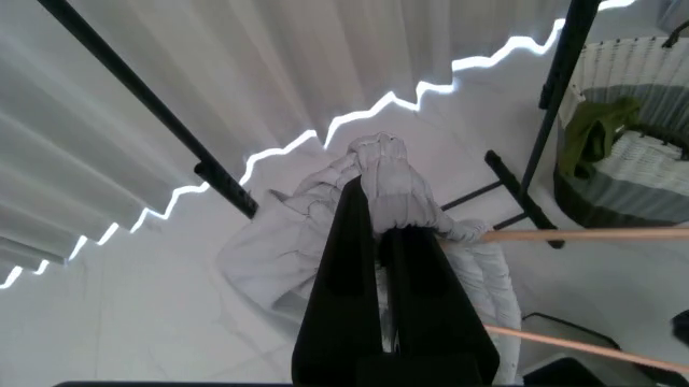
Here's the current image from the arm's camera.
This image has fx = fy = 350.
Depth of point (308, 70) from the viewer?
roughly 128.2 cm
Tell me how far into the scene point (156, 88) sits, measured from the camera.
roughly 112.9 cm
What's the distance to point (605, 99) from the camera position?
roughly 100.4 cm
